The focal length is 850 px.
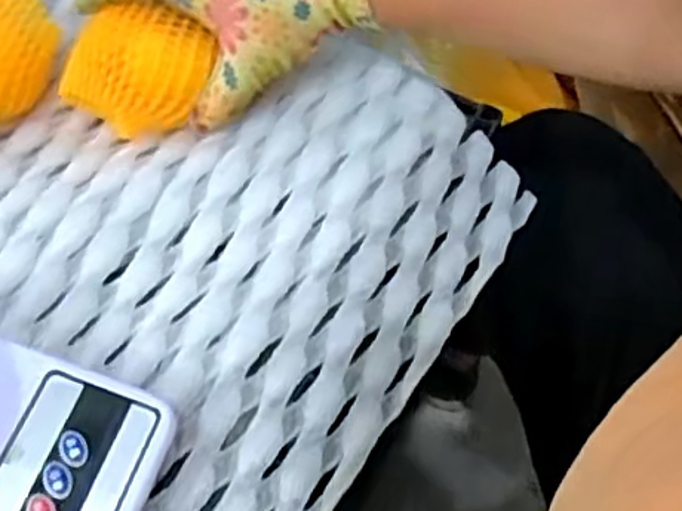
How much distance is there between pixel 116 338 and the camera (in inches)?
16.66

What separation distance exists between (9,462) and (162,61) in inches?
8.78

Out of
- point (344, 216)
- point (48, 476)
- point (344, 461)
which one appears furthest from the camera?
point (344, 216)

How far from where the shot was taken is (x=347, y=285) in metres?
0.444

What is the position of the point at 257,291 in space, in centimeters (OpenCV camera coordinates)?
(-4.4, 1.8, 43.9)

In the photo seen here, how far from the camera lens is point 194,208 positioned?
465mm

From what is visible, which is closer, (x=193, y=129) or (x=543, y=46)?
(x=543, y=46)

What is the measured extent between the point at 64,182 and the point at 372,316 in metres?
0.186

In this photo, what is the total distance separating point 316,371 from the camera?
16.64 inches

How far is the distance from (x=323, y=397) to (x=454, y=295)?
94 mm

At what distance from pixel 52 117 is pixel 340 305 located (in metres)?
0.215

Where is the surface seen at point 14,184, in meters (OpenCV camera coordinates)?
(-0.184, -0.040, 0.474)

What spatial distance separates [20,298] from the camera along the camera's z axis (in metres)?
0.431

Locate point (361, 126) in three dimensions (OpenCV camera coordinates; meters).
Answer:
(0.011, -0.074, 0.484)

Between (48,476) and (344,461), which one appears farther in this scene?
(344,461)

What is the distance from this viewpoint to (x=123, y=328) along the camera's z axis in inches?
16.78

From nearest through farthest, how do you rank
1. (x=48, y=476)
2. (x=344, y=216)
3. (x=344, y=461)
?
(x=48, y=476), (x=344, y=461), (x=344, y=216)

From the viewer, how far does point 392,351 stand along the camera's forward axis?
435 mm

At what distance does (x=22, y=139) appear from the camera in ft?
1.633

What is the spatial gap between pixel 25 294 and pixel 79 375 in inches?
2.82

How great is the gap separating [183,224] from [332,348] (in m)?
0.109

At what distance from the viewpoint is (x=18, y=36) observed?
0.466 m
